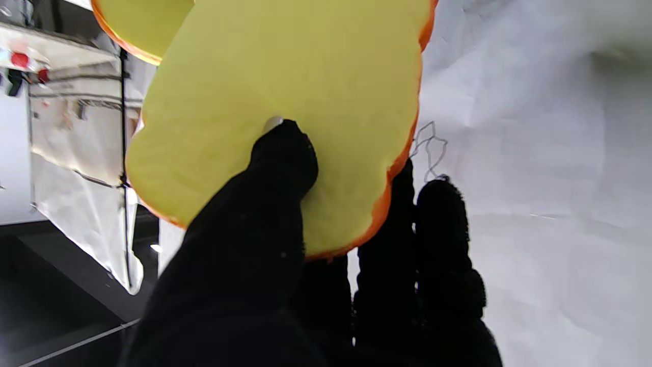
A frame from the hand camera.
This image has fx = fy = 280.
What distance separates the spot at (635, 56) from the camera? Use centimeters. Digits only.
49.7

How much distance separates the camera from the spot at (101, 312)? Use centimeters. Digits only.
291.5

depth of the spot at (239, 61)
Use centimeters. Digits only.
12.0

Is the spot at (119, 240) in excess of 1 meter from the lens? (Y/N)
Y.

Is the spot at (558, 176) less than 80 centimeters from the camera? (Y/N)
Y.

